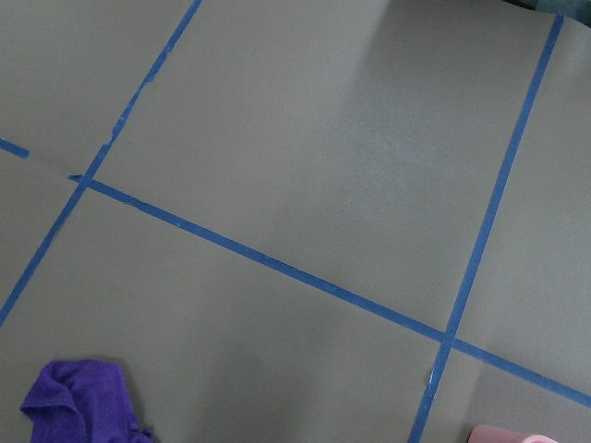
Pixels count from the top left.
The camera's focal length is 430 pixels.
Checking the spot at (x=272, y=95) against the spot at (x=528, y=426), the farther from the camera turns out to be the spot at (x=272, y=95).
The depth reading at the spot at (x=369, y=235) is 17 inches.
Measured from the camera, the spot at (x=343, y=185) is 18 inches away.
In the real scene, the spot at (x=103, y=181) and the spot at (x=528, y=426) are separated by 19 inches, point to point.
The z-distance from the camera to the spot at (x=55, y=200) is 17 inches.
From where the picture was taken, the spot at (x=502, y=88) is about 19 inches away.
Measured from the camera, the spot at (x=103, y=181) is 18 inches away.
